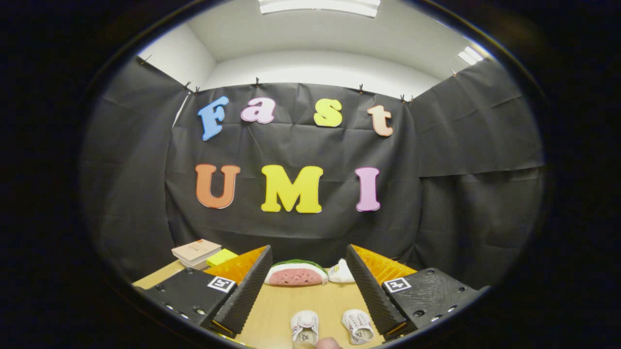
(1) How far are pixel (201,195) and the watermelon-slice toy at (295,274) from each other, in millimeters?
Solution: Approximately 778mm.
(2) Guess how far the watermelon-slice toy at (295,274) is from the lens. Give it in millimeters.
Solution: Approximately 536mm.
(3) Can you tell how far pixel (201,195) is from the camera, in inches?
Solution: Approximately 31.5in.
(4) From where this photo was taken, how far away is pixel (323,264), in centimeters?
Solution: Approximately 83.5cm.
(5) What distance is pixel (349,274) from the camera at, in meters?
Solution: Approximately 0.543m.
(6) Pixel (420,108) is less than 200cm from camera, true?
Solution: Yes.
